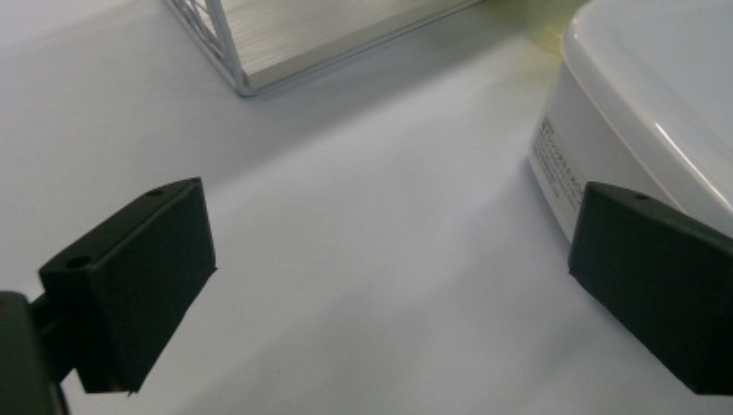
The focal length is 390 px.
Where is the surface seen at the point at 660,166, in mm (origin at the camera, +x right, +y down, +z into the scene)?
(75, -11, 99)

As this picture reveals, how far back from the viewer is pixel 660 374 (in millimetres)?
122

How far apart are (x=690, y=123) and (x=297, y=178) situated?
0.444ft

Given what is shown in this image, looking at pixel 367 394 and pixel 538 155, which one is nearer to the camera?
pixel 367 394

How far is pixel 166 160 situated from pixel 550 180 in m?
0.17

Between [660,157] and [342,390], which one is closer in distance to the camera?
[660,157]

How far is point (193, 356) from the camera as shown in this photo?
129 mm

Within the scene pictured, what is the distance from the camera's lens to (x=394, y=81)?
0.21m

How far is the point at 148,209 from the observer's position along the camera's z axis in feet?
0.25

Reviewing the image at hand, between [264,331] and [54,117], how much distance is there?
169 millimetres

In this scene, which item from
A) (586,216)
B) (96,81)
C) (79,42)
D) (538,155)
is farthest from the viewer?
(79,42)

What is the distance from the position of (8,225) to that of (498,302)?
0.657 ft

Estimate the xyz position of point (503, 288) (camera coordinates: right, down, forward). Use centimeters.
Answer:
(4.9, 2.9, 14.0)

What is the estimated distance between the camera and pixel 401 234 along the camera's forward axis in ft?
0.51

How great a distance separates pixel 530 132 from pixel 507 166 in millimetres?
27

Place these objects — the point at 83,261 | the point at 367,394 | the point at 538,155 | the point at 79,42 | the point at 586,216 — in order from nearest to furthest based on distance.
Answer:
the point at 83,261 < the point at 586,216 < the point at 367,394 < the point at 538,155 < the point at 79,42

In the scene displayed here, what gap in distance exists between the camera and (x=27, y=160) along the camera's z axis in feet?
0.60

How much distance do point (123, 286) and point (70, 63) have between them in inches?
9.12

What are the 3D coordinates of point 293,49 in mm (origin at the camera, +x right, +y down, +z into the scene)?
(-38, -83, 204)

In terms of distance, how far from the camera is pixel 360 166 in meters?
0.18

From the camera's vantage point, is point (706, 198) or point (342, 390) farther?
point (342, 390)

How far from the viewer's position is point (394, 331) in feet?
0.43

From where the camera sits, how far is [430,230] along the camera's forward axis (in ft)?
0.51
